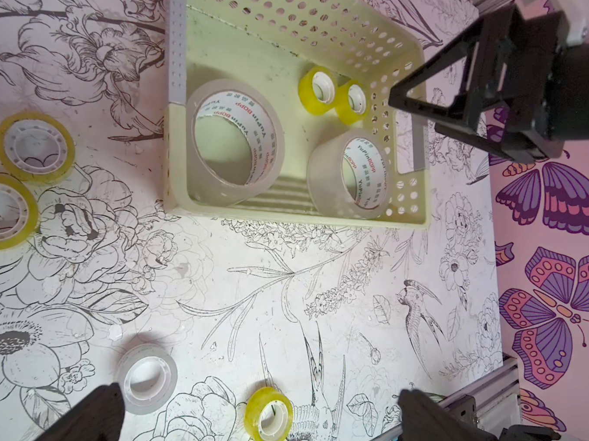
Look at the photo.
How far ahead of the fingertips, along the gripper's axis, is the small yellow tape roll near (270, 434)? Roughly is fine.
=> roughly 12 cm
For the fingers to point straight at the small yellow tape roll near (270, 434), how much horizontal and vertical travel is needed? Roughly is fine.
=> 1 cm to the right, then 21 cm down
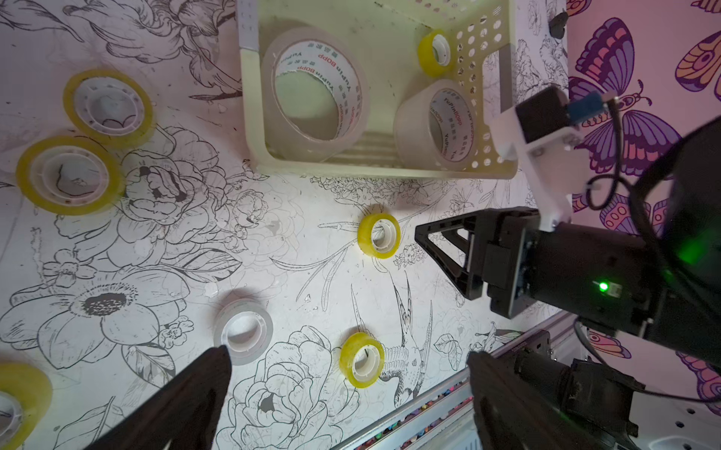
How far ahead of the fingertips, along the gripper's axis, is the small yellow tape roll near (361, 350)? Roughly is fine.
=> roughly 13 cm
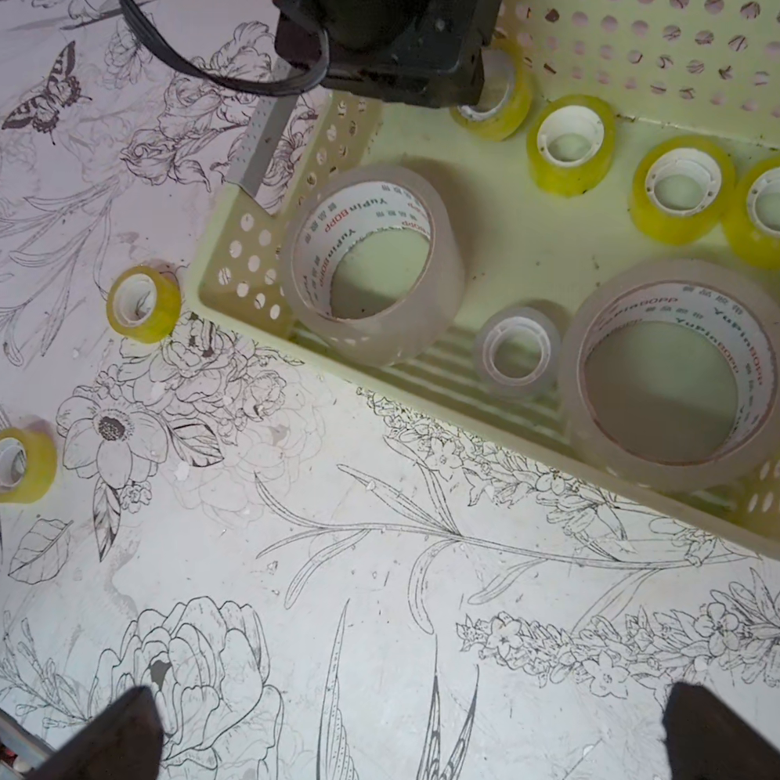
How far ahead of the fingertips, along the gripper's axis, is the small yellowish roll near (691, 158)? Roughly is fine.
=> roughly 24 cm
